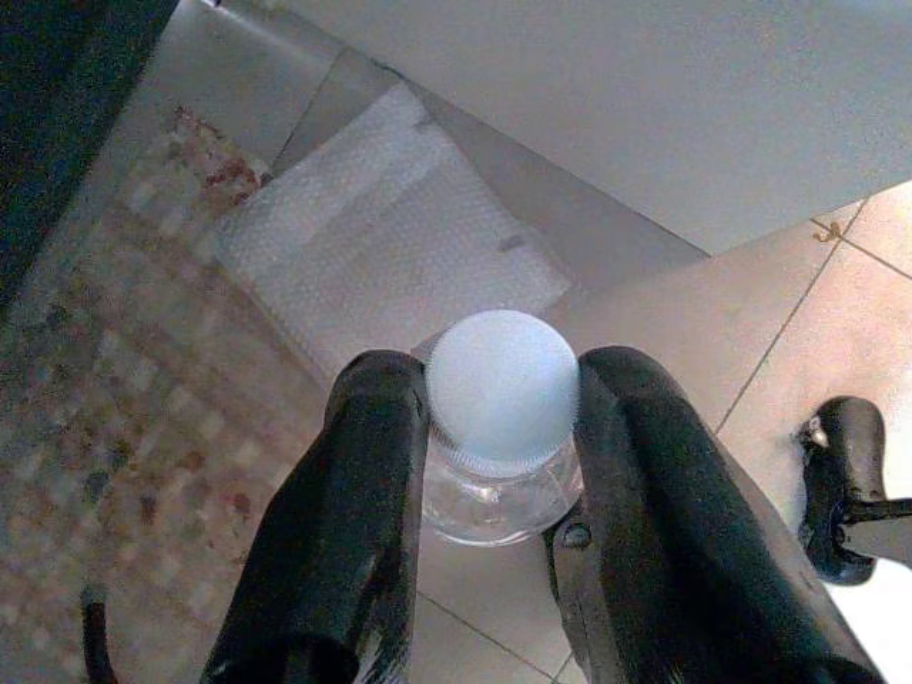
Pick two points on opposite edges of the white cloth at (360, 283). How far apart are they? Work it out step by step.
Real size ≈ 28.0 cm
Edges: (290, 343), (483, 182)
Apparent size = √((483 − 290)² + (343 − 182)²) = 251 px
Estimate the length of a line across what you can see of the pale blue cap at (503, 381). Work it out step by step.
Real size ≈ 2.8 cm
Edges: (503, 311), (503, 476)
Apparent size = 476 − 311 = 165 px
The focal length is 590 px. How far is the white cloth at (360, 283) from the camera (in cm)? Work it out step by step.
Distance from the camera = focal length × real size ÷ apparent size = 590 × 28.0 ÷ 251 = 65.8 cm
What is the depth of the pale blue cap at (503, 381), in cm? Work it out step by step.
Distance from the camera = focal length × real size ÷ apparent size = 590 × 2.8 ÷ 165 = 10.0 cm
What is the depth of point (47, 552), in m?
0.70
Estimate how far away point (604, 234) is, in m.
0.63
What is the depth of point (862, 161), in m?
0.33
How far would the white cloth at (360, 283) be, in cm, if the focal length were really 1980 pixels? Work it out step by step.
Distance from the camera = focal length × real size ÷ apparent size = 1980 × 28.0 ÷ 251 = 220.9 cm
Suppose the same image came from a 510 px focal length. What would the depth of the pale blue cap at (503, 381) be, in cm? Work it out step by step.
Distance from the camera = focal length × real size ÷ apparent size = 510 × 2.8 ÷ 165 = 8.7 cm
